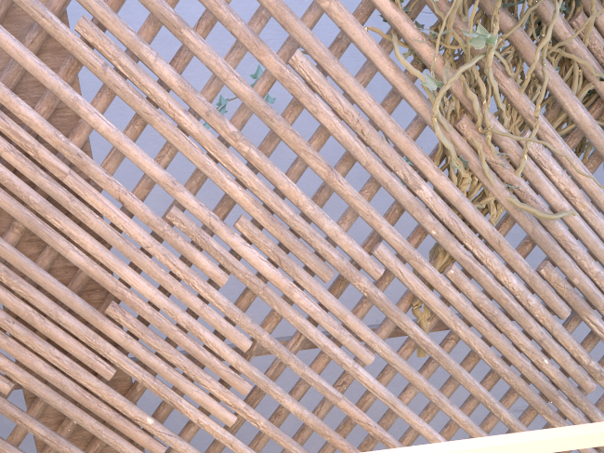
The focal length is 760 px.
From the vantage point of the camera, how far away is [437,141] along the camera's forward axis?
11.0 feet

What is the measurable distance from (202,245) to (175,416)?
1.67 meters

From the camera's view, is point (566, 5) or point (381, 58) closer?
point (381, 58)

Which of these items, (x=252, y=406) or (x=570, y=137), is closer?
(x=252, y=406)

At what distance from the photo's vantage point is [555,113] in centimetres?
201

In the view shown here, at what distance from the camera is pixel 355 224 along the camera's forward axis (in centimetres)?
332

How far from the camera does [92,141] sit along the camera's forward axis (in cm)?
318

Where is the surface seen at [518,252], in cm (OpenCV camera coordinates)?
(53, 6, 200)

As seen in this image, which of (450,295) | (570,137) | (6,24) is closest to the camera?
(6,24)

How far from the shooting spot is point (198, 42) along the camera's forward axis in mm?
1755

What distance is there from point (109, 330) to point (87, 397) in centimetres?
16

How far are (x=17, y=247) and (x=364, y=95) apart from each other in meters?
0.80

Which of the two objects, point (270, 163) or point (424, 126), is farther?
point (424, 126)

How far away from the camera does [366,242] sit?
1.91 metres

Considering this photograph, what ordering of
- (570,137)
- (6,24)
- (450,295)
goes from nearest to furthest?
(6,24)
(450,295)
(570,137)

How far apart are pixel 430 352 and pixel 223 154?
646mm

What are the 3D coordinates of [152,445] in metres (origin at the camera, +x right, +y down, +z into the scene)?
(-0.35, 0.47, 1.72)

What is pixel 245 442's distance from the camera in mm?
3269

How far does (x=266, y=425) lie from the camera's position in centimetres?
179

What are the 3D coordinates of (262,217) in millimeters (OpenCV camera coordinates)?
(-85, -15, 1785)

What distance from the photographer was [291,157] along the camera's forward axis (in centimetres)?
328

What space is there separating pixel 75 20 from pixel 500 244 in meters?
1.92

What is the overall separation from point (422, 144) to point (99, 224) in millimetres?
1892
